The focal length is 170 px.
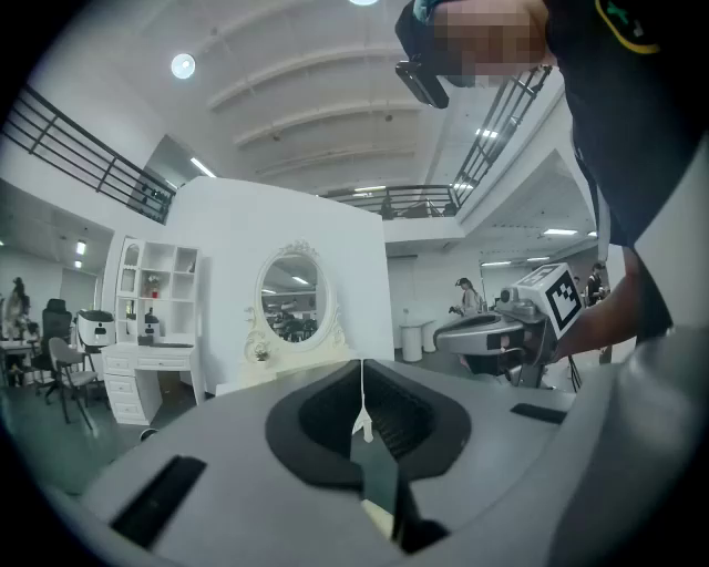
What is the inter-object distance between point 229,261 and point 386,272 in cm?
181.5

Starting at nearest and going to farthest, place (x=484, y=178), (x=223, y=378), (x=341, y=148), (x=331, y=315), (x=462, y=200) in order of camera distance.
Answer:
(x=331, y=315) → (x=223, y=378) → (x=484, y=178) → (x=462, y=200) → (x=341, y=148)

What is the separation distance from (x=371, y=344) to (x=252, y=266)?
4.930 ft

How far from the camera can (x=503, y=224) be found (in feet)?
9.132

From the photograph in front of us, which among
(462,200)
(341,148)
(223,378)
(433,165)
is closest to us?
(223,378)

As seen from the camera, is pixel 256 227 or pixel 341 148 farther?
pixel 341 148

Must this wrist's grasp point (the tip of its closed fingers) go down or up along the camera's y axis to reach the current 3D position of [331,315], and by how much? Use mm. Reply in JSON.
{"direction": "down", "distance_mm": 194}

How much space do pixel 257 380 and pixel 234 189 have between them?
2.566 m

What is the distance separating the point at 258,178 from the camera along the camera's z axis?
17.276 feet

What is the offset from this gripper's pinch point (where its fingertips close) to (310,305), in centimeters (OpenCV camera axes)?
(-32.4, 12.4, 101.9)

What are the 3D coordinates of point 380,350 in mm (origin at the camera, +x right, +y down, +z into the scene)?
(206, 605, 1351)

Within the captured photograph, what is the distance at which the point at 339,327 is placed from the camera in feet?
3.804

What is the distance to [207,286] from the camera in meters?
1.702

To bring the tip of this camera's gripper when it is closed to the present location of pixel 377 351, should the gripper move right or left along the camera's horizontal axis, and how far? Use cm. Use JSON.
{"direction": "right", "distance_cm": 17.0}

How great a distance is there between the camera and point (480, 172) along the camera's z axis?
7.370ft

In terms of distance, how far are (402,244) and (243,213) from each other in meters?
2.749

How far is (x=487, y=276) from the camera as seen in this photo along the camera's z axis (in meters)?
4.247

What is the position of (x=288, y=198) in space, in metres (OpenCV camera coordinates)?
(-0.791, -0.947, 1.765)

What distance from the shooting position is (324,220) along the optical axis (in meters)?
1.637

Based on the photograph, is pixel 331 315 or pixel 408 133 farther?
pixel 408 133

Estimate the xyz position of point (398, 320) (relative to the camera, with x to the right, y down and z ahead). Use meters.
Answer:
(1.008, 0.988, 3.887)

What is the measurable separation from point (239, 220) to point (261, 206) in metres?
0.360

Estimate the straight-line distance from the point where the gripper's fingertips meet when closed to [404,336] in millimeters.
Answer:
3591

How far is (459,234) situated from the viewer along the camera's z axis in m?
2.839

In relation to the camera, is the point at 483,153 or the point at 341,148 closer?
the point at 483,153

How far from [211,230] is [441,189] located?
4388 mm

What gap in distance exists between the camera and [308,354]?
97.5cm
